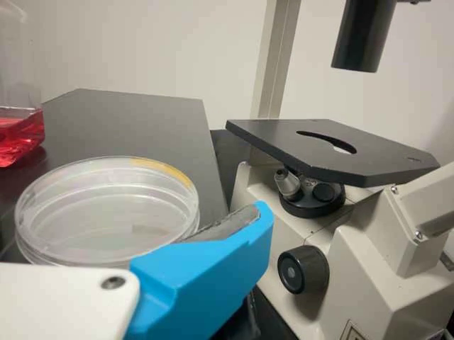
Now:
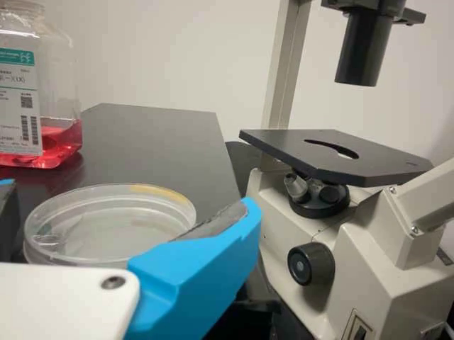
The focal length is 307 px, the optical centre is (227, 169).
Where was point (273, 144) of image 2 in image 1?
[263, 137]
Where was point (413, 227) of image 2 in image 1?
[417, 232]
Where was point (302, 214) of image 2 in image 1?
[294, 214]
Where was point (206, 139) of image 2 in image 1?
[190, 130]
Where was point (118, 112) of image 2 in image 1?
[95, 99]
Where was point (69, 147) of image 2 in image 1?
[29, 141]
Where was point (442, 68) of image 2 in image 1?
[442, 55]
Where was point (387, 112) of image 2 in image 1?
[382, 102]
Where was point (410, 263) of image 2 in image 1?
[412, 270]
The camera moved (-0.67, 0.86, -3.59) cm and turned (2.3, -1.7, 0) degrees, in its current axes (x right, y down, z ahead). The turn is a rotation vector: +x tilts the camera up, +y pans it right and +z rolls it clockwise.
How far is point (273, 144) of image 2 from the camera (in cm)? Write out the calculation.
In image 1: (263, 137)
Lens distortion: small
Without the rotation = (263, 137) rotated by (-2.3, 1.7, 0) degrees = (272, 149)
Shift in y = 149 - 144 = 5 px, too small to triangulate
Estimated depth ≈ 36.7 cm
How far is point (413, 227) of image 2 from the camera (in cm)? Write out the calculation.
In image 1: (417, 232)
Lens distortion: small
Without the rotation = (417, 232) rotated by (-2.3, 1.7, 0) degrees = (432, 246)
Shift in x = 432 - 413 = 19 px
Pixels from centre = 432 - 227 = 205 px
Depth = (focal length × move right - pixels from centre × move ahead) / shift = (307 × (-0.67) - 205 × (-3.59)) / 19 = (-205.69 - (-735.95)) / 19 = 530.26 / 19 = 27.9 cm
